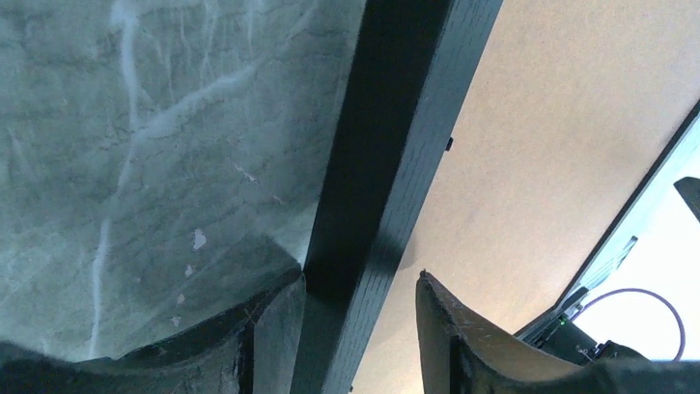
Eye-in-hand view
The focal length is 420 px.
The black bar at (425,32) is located 8.4 cm from the end effector's fingertips.
